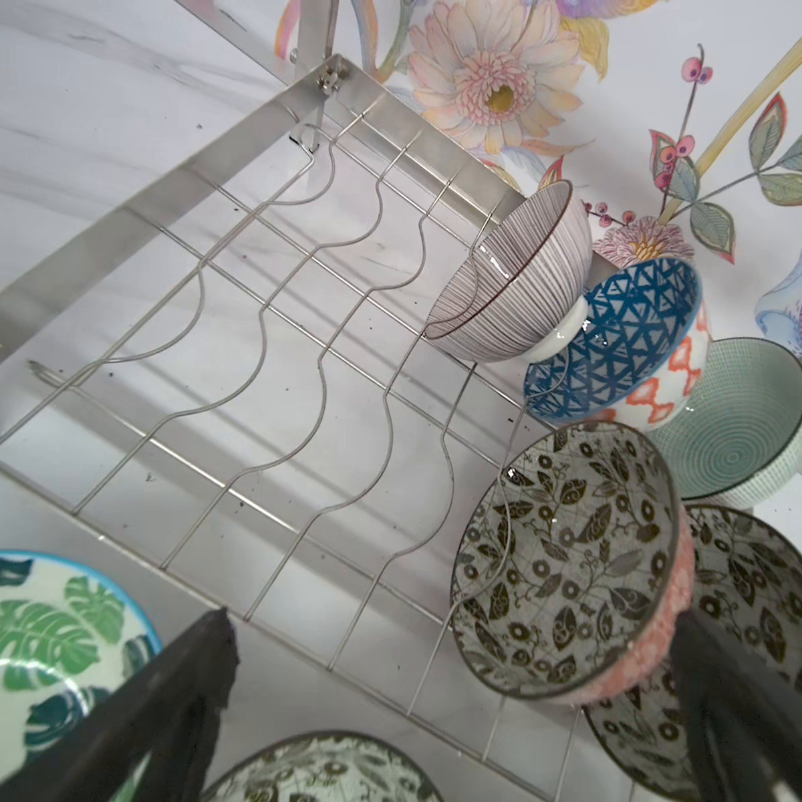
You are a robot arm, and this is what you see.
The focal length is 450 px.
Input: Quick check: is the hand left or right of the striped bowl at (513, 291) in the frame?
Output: Left
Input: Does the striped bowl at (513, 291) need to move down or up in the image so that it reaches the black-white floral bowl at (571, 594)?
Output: Down
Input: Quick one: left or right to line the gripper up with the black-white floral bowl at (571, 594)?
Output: Right
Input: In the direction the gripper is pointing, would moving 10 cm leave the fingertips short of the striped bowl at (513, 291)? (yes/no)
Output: Yes
